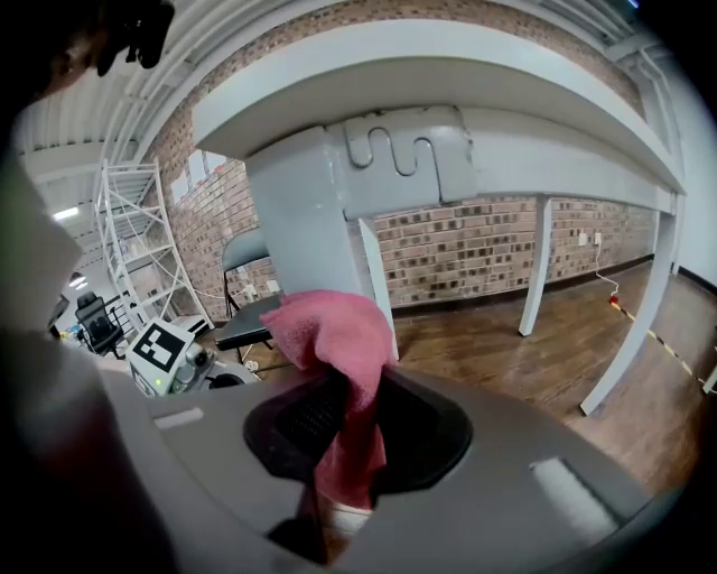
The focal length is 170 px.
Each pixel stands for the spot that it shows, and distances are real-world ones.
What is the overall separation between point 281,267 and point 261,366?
1.16 meters

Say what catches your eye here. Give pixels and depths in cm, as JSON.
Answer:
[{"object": "red cloth", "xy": [334, 342], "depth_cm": 8.5}]

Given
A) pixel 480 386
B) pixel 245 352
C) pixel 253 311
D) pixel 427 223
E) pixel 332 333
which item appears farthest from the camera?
pixel 245 352

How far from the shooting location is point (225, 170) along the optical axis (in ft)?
2.82

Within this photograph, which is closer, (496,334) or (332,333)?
(332,333)

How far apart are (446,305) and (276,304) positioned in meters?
0.99

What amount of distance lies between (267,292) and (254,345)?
1.416 ft

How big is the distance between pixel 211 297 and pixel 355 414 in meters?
1.99

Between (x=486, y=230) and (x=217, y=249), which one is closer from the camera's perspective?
(x=486, y=230)

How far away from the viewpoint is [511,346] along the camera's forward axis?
649 mm

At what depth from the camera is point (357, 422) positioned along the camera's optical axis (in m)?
0.09

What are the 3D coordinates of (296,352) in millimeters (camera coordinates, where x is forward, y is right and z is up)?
(96, -41, -44)

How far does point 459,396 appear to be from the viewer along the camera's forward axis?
56 millimetres

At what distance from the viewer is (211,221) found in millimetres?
1025

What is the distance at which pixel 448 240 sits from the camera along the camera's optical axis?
34.58 inches

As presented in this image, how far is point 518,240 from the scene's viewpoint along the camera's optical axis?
2.624 ft

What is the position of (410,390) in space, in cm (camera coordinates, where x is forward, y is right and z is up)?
(6.8, 2.1, -5.0)

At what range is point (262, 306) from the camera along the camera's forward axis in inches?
29.37
